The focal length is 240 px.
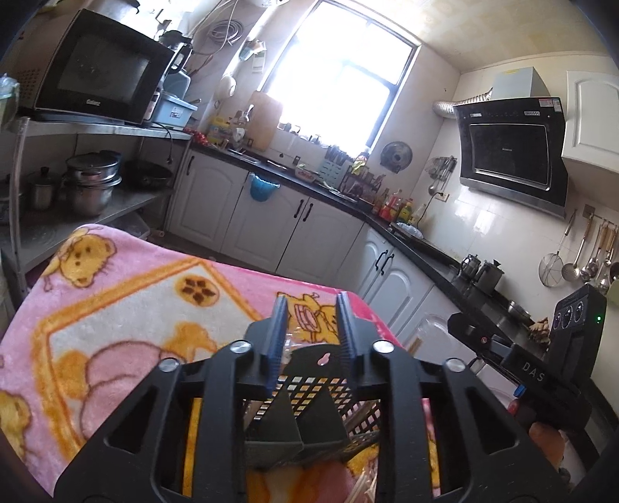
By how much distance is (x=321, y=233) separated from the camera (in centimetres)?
156.1

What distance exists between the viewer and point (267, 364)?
0.240ft

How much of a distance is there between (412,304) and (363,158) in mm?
1432

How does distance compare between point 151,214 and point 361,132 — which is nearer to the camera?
point 151,214

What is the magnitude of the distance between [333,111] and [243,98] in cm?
79.4

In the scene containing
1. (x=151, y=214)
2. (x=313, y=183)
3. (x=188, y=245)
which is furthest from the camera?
(x=313, y=183)

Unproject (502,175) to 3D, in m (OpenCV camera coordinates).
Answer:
(1.145, -0.422, 1.016)

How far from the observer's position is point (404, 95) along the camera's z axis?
70.27 inches

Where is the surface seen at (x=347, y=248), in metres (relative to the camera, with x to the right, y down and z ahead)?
(0.264, 0.011, 1.617)

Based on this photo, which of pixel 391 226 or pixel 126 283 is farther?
pixel 391 226

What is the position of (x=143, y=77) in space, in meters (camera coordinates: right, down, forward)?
(-0.473, -0.484, 0.426)

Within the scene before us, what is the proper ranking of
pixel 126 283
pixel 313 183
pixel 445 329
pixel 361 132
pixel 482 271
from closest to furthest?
pixel 126 283 → pixel 445 329 → pixel 482 271 → pixel 313 183 → pixel 361 132

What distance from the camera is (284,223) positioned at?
4.941 feet

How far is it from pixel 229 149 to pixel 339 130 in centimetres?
98.6

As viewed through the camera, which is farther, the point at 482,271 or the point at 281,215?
the point at 281,215

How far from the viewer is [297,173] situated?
175.1 cm

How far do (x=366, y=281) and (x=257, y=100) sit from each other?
1583 millimetres

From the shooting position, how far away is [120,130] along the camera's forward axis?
531mm

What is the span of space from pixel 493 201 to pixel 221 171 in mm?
1720

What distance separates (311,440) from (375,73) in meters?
2.530

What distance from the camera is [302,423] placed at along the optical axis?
0.225 meters

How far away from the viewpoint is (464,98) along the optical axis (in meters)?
1.612

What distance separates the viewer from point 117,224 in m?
0.841
